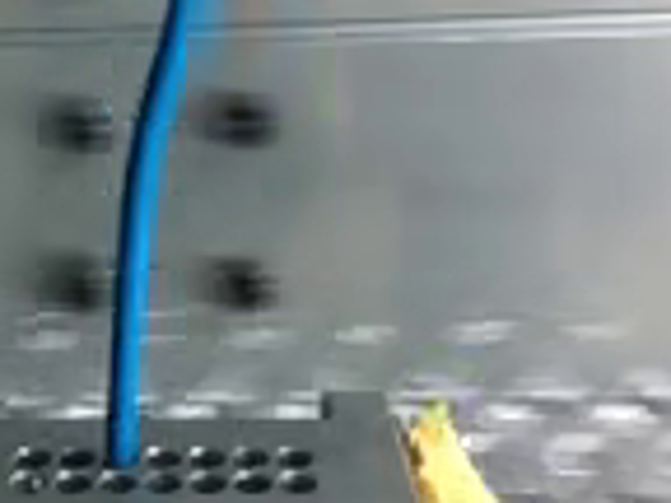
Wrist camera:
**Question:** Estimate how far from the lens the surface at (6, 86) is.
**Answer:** 24.4 cm

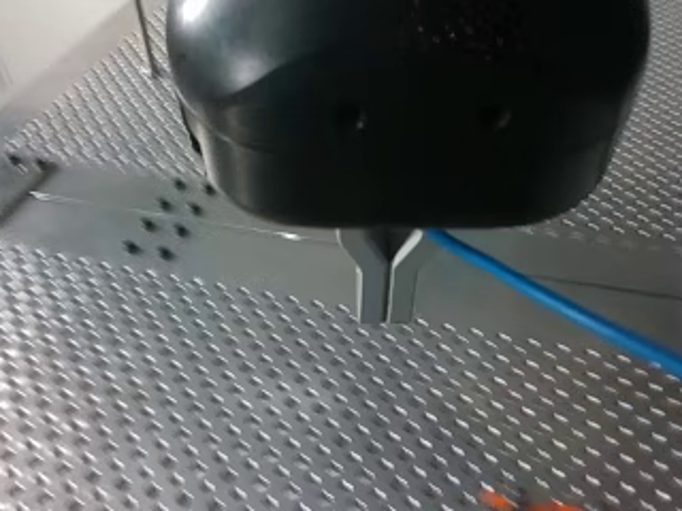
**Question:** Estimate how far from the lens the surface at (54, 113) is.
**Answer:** 70.0 cm

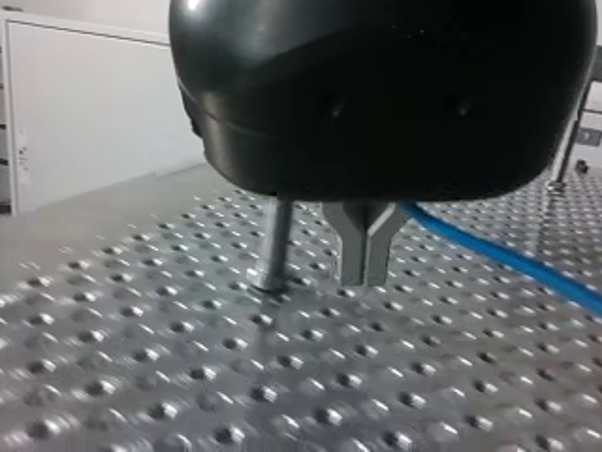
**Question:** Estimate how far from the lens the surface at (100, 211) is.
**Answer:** 29.1 cm

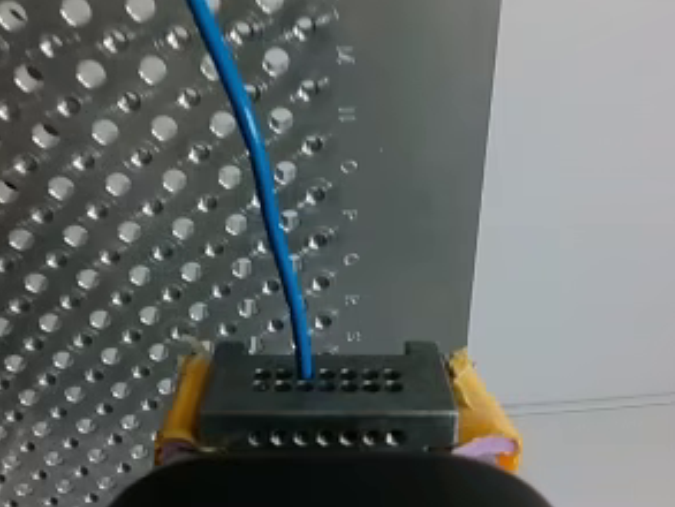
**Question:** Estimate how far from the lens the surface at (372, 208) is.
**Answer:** 25.8 cm

